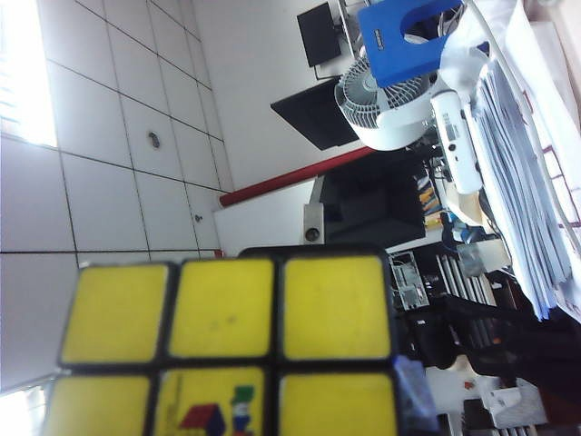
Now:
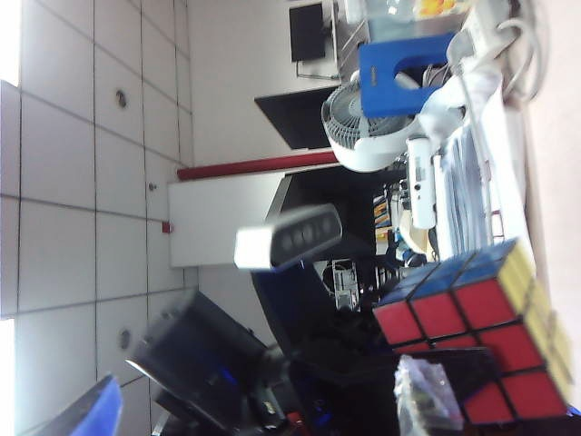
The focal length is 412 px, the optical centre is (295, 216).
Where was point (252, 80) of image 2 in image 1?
[274, 95]
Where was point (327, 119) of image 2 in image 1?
[342, 102]
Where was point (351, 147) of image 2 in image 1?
[373, 125]
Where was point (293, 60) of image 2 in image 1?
[310, 65]
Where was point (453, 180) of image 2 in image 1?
[490, 127]
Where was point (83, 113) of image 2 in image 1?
[121, 160]
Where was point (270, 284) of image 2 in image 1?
moved
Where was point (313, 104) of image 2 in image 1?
[330, 96]
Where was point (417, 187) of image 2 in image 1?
[451, 148]
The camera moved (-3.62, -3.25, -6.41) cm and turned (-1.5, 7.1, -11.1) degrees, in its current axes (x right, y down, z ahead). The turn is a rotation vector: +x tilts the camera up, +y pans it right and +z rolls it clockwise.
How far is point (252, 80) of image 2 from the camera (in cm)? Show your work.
In image 1: (274, 95)
Lens distortion: small
Corrected for the turn = (274, 95) rotated by (1.5, -7.1, 11.1) degrees = (248, 75)
Disparity in y = 75 - 80 = -5 px, too small to triangulate
Estimated depth: about 385.7 cm
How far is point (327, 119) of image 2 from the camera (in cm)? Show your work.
In image 1: (342, 102)
Lens distortion: small
Corrected for the turn = (342, 102) rotated by (1.5, -7.1, 11.1) degrees = (313, 98)
Disparity in y = 98 - 119 = -21 px
Pixels from centre = 98 - 216 = -118 px
Depth = (focal length * move down - pixels from centre * move ahead) / disparity = (412 * (-3.25) - (-118) * (-6.41)) / (-21) = (-1339 - 756.38) / (-21) = -2095.38 / (-21) = 99.8 cm
